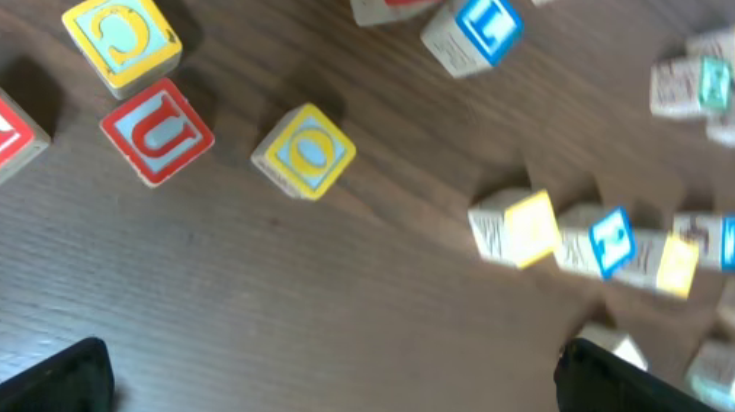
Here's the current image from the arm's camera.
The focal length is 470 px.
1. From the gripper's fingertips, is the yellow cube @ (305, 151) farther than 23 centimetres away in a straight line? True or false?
false
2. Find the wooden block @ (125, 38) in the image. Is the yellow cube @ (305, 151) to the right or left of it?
right
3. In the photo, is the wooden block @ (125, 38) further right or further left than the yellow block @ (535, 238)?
left
